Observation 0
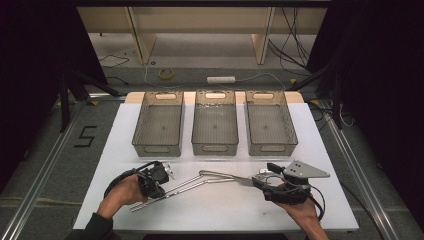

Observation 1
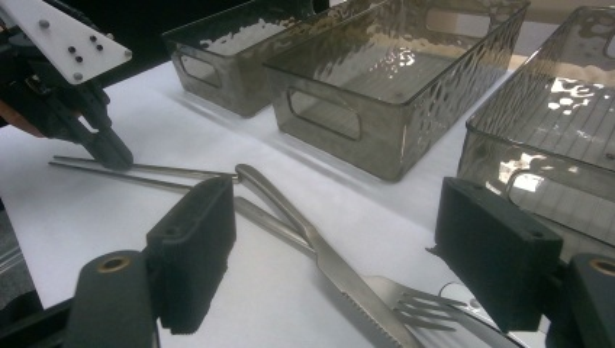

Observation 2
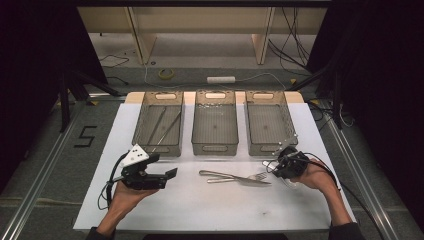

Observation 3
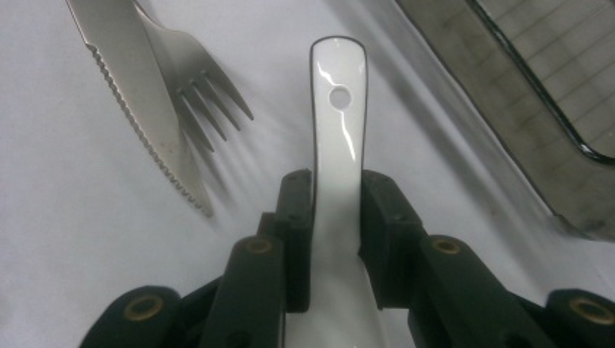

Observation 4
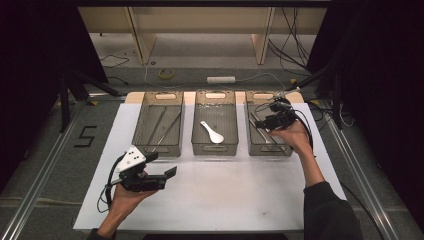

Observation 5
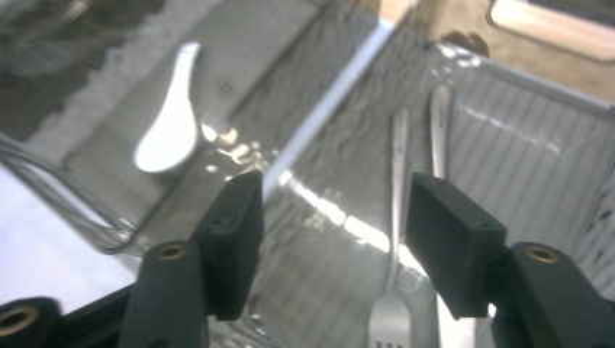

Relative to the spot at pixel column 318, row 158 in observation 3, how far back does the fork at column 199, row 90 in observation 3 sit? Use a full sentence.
Behind the spot at pixel column 318, row 158 in observation 3, at a greater camera distance, sits the fork at column 199, row 90 in observation 3, by 0.027 m.
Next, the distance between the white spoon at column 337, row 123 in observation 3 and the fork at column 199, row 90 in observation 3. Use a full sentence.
The 3D distance between the white spoon at column 337, row 123 in observation 3 and the fork at column 199, row 90 in observation 3 comes to 0.060 m.
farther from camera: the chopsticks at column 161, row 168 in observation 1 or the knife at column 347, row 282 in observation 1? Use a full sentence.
Between the chopsticks at column 161, row 168 in observation 1 and the knife at column 347, row 282 in observation 1, the greater distance from the camera belongs to the chopsticks.
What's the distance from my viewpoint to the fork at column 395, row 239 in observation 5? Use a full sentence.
The camera sees the fork at column 395, row 239 in observation 5 at a depth of 0.203 m.
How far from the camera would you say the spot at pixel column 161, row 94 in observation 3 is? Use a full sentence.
Seen from the camera, the spot at pixel column 161, row 94 in observation 3 lies at a depth of 0.114 m.
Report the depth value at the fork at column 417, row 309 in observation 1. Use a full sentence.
Along the camera's viewing axis, the fork at column 417, row 309 in observation 1 is 0.186 m out.
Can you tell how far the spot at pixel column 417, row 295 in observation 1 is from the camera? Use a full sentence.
Measured from the camera, the spot at pixel column 417, row 295 in observation 1 is 0.193 m away.
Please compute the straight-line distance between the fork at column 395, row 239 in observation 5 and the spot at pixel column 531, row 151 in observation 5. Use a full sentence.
Going straight from the fork at column 395, row 239 in observation 5 to the spot at pixel column 531, row 151 in observation 5 covers 0.115 m.
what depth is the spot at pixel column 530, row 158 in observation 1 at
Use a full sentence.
Along the camera's viewing axis, the spot at pixel column 530, row 158 in observation 1 is 0.171 m out.
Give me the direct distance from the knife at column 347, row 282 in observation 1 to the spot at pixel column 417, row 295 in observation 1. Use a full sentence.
The estimated distance from the spot at pixel column 417, row 295 in observation 1 to the knife at column 347, row 282 in observation 1 is 0.043 m.
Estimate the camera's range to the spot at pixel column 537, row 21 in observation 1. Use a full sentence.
The distance between the lens and the spot at pixel column 537, row 21 in observation 1 is 0.384 m.
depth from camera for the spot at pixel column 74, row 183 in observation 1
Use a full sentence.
The spot at pixel column 74, row 183 in observation 1 lies at roughly 0.323 m from the camera.
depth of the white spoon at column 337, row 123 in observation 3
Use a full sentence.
In camera coordinates, the white spoon at column 337, row 123 in observation 3 has a depth of 0.092 m.
